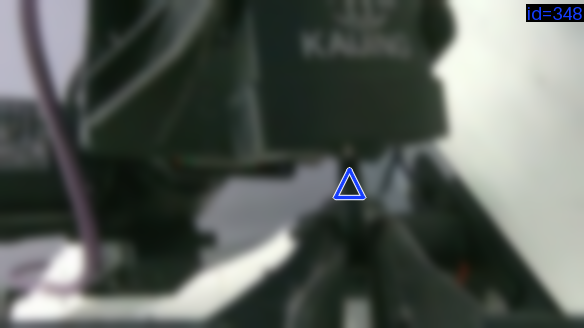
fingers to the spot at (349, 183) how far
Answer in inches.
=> 0.7 inches
